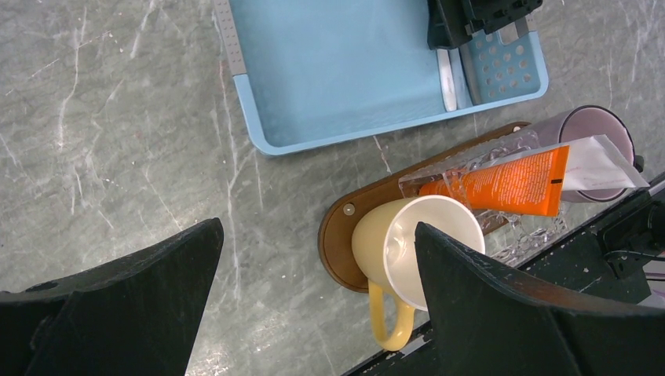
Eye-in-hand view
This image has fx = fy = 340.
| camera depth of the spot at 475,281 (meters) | 0.088 |
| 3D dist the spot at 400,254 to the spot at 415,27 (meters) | 0.261 |
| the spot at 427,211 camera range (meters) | 0.271 |
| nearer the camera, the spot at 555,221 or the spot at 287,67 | spot at 287,67 |
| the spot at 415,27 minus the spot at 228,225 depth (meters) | 0.069 |
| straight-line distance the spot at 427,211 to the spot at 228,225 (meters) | 0.183 |
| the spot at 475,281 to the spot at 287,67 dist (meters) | 0.310 |
